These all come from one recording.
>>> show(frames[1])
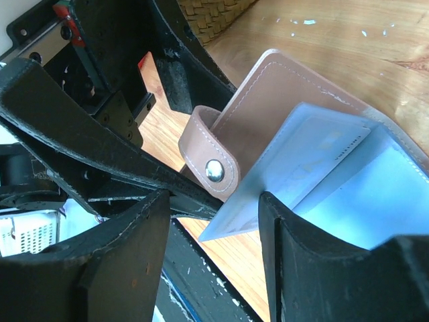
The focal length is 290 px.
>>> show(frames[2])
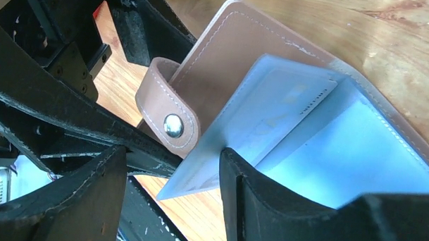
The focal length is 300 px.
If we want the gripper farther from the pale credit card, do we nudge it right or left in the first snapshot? left
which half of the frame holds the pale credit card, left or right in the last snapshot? right
